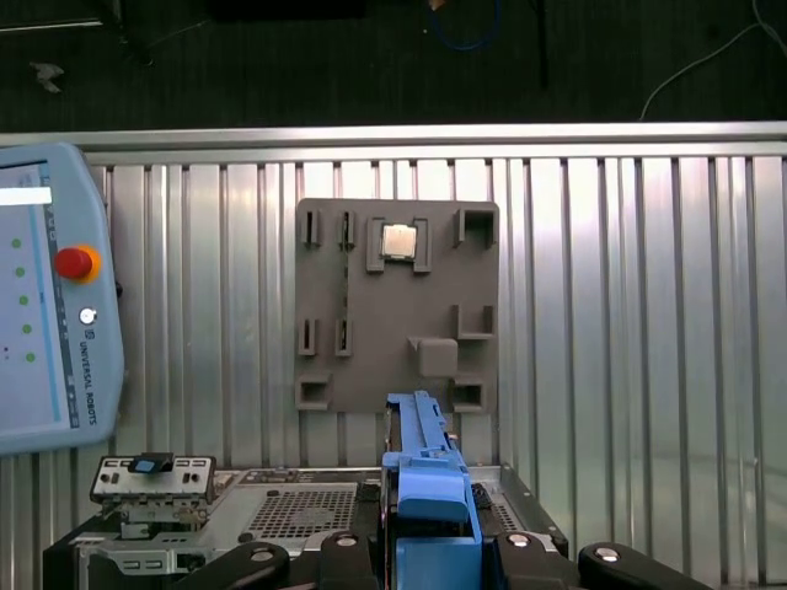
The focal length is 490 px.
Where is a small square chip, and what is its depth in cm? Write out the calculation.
Pixel: (396, 240)
Endpoints: (381, 242), (416, 242)
Apparent size = 416 - 381 = 35 px
True size ≈ 3.4 cm
Distance = focal length × true size / apparent size = 490 × 3.4 / 35 = 47.6 cm
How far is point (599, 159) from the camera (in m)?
0.514
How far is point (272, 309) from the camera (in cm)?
50.3
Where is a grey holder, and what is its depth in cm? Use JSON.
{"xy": [396, 309], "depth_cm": 49.5}
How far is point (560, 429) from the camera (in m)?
0.506
